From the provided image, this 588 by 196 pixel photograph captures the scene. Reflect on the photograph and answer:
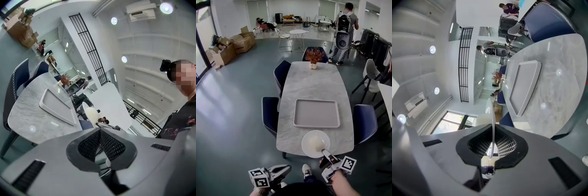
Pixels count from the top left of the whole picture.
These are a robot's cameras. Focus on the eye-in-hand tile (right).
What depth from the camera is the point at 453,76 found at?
13.574 feet

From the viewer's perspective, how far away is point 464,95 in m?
5.13

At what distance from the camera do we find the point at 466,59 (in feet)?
11.60

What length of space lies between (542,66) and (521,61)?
0.29 m

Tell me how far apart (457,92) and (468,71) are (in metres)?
2.25

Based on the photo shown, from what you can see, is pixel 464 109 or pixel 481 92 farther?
pixel 481 92

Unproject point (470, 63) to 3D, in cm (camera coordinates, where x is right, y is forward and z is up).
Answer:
(-141.0, 367.6, 246.0)

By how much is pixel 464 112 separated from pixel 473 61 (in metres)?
3.91

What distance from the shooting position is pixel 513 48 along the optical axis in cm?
217.0

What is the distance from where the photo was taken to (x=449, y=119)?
3.88m

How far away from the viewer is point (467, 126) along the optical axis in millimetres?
3690

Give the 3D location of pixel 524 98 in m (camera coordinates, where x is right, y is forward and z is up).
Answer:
(0.232, 0.354, -0.005)

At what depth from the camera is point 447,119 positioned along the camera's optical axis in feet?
12.64

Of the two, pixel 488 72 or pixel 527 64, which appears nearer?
pixel 527 64

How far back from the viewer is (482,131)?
0.257ft

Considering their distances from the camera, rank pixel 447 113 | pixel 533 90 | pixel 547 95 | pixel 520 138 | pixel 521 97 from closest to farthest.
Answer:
pixel 520 138 → pixel 547 95 → pixel 533 90 → pixel 521 97 → pixel 447 113

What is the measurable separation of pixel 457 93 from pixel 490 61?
4.77m
